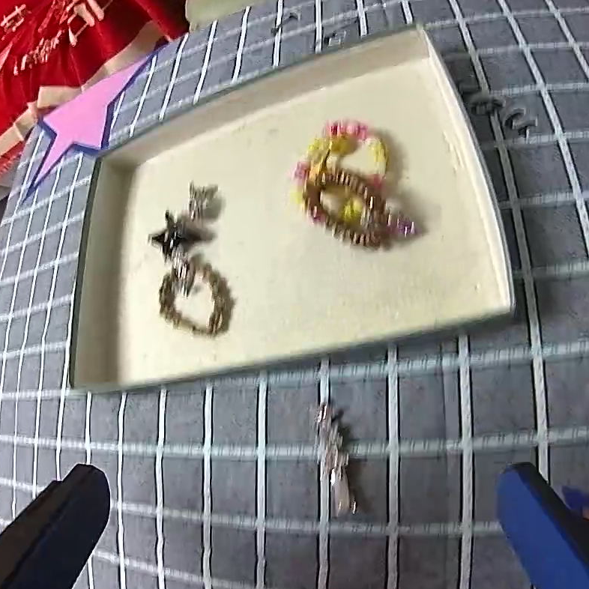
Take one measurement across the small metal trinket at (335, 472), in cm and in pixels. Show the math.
True span ≈ 6.3 cm
Opposite edges: (325, 403), (342, 516)
Span in pixels = √((342 - 325)² + (516 - 403)²) = 114 px
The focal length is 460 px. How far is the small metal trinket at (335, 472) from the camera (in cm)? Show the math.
Depth = focal length × true span / span in pixels = 460 × 6.3 / 114 = 25.4 cm
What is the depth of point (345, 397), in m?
0.251
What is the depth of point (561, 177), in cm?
22.5
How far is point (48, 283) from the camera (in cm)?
39.8
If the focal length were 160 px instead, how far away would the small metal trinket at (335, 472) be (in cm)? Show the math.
Depth = focal length × true span / span in pixels = 160 × 6.3 / 114 = 8.8 cm
